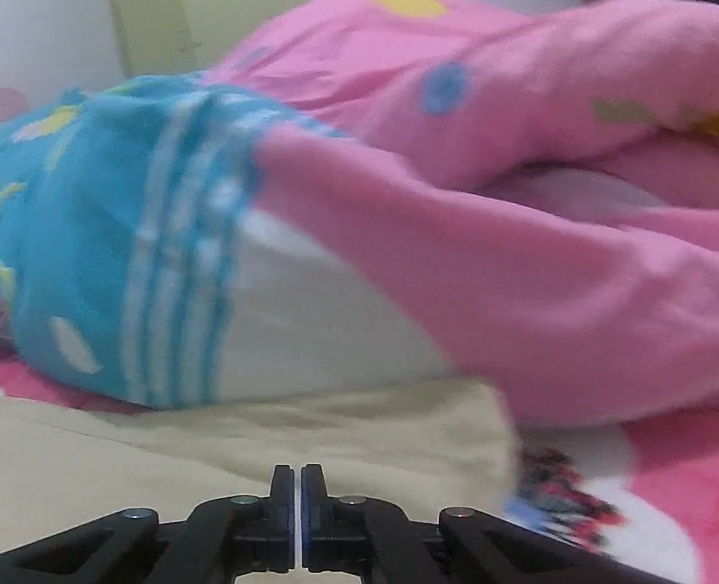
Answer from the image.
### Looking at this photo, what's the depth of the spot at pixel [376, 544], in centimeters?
7.8

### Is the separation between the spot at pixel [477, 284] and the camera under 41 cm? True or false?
true

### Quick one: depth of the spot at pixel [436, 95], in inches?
16.1

